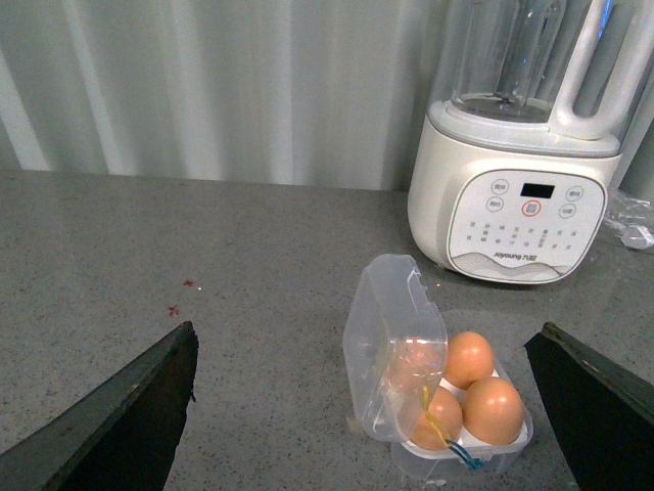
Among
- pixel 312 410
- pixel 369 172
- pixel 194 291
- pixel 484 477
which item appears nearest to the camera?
pixel 484 477

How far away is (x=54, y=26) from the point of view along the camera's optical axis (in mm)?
581

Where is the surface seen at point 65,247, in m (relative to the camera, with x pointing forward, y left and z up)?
(0.498, 0.320, 0.006)

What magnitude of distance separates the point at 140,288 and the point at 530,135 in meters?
0.432

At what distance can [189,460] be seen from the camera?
279 millimetres

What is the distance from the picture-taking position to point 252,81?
2.011ft

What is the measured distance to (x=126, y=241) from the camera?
515 millimetres

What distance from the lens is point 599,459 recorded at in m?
0.079

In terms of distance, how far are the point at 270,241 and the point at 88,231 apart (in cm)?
24.0

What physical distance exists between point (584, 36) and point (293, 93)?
379 mm

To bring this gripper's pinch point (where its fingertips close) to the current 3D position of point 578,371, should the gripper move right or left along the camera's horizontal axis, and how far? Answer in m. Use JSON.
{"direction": "right", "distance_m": 0.042}

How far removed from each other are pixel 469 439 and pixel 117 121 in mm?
666

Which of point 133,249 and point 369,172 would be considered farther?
point 369,172

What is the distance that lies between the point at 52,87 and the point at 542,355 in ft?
2.515

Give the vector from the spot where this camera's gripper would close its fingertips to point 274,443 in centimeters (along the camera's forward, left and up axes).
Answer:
(19.2, 4.6, -11.7)

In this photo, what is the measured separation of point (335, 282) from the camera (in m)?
0.466

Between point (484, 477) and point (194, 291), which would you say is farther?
point (194, 291)

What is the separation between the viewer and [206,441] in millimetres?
292

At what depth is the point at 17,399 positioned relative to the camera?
0.311 m

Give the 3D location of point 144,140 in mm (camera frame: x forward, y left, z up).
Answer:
(667, 298, 182)

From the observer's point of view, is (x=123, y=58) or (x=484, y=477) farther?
(x=123, y=58)

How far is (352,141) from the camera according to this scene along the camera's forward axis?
2.133 ft

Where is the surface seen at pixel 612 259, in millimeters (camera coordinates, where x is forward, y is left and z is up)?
(556, -394, -10)

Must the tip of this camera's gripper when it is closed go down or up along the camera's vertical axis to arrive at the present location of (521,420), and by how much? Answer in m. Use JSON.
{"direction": "down", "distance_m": 0.091}

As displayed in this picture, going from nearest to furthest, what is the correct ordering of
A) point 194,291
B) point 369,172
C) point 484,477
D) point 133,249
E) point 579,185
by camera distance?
point 484,477, point 579,185, point 194,291, point 133,249, point 369,172

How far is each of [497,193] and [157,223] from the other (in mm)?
432

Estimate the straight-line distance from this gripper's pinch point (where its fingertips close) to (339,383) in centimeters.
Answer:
25.8
